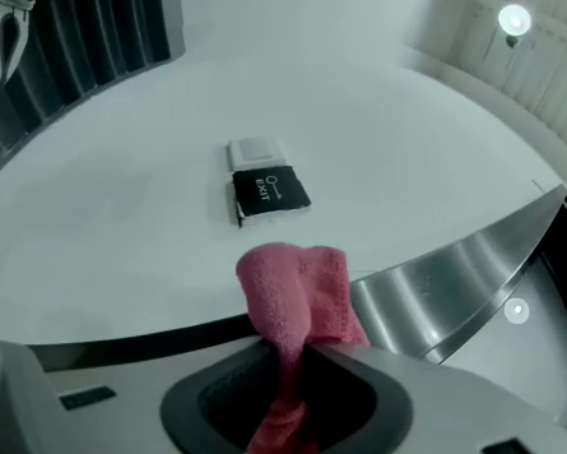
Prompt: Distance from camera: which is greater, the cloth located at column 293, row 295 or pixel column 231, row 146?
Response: pixel column 231, row 146

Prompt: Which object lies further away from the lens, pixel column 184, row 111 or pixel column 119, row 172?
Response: pixel column 184, row 111

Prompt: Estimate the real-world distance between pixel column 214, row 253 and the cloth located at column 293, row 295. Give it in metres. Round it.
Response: 0.12

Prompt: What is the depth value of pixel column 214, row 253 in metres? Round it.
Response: 0.19

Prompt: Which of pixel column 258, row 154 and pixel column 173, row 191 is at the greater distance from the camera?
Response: pixel column 258, row 154

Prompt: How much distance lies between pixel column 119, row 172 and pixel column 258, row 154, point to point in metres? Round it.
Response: 0.25

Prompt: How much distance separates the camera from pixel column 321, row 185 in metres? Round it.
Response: 0.25

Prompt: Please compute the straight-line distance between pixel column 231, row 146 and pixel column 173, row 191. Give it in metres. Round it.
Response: 0.12

